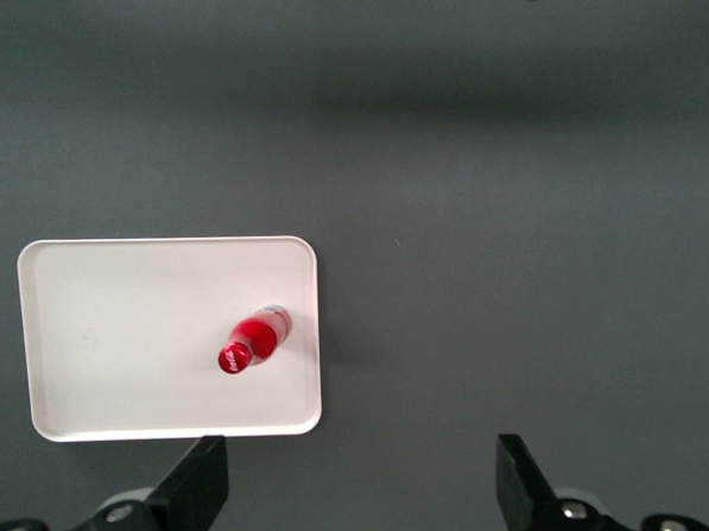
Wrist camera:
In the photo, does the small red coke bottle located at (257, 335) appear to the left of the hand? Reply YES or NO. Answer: YES.
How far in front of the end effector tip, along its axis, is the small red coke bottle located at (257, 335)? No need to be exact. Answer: Approx. 32 cm.
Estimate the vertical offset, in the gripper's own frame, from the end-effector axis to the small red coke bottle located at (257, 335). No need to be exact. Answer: Down by 4 cm.
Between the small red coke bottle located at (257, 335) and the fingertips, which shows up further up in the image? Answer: The small red coke bottle located at (257, 335).
